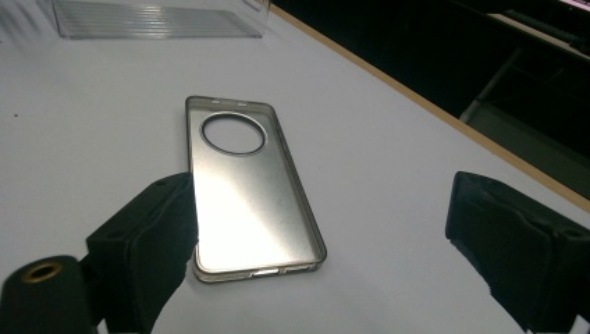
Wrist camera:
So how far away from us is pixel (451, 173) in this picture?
The z-distance from the camera to pixel (451, 173) is 32.0 cm.
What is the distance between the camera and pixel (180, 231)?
Judging by eye, pixel (180, 231) is 7.9 cm from the camera.
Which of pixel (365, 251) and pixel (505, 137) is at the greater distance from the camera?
Checking pixel (365, 251) against pixel (505, 137), the farther from the camera turns out to be pixel (505, 137).
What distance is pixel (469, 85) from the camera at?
Pixel (469, 85) lies at roughly 160.8 cm from the camera.
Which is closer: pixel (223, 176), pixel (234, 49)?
Of pixel (223, 176) and pixel (234, 49), nearest the camera position is pixel (223, 176).
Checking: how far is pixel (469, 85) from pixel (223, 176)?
As the crow flies, pixel (469, 85) to pixel (223, 176) is 176.0 cm.
